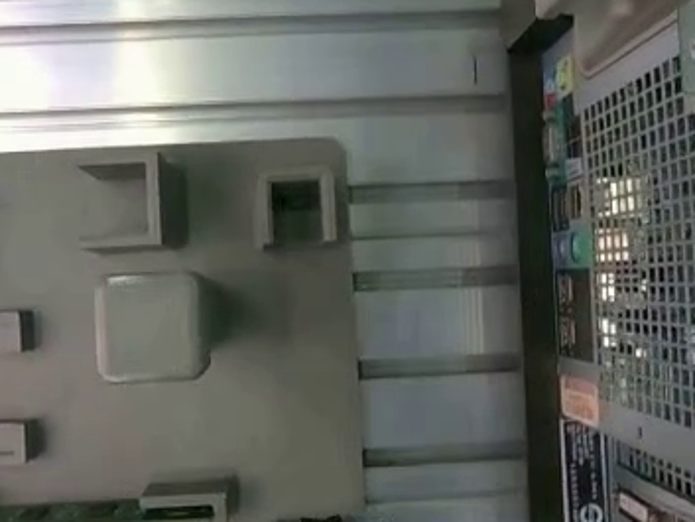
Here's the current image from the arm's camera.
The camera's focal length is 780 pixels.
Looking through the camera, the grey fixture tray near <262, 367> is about 34 cm away.
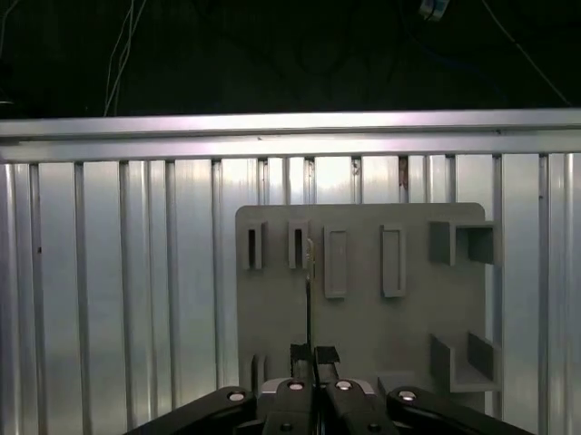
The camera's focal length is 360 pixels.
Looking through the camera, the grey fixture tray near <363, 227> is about 30 cm away.
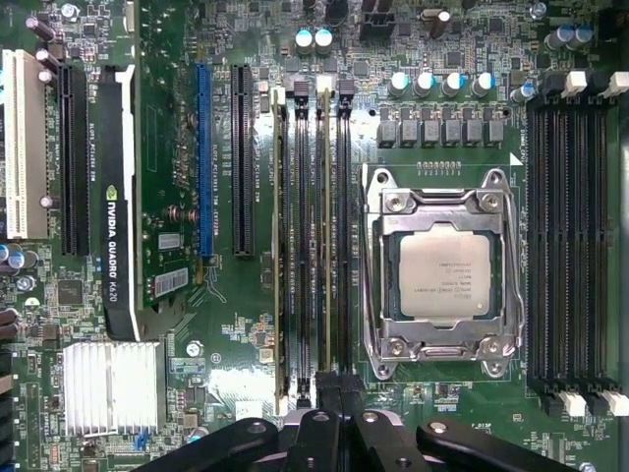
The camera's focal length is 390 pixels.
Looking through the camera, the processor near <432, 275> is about 18 cm away.
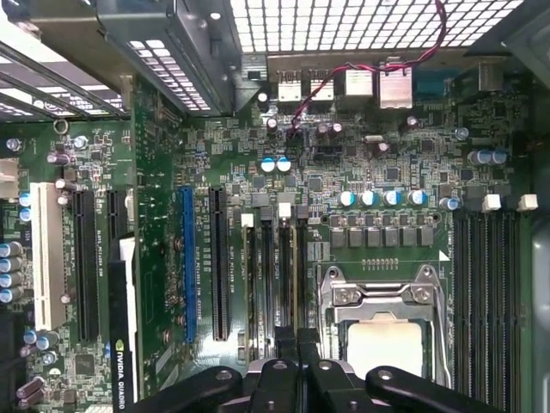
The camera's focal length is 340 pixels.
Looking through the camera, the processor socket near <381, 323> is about 20 cm away.
